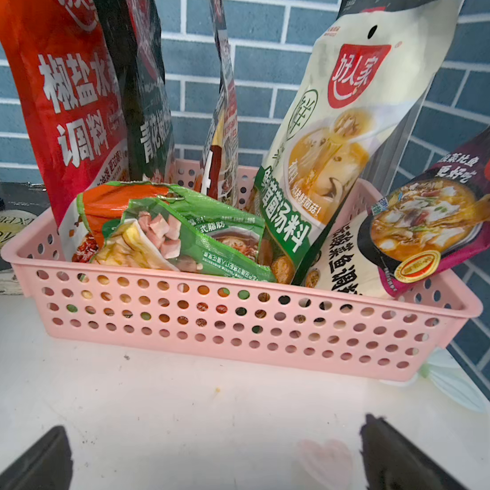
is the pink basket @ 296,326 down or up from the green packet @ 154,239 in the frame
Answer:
down
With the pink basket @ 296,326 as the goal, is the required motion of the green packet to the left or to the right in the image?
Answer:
right
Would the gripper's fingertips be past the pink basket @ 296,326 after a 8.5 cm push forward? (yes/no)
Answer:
no
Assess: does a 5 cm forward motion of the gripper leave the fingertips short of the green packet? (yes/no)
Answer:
yes
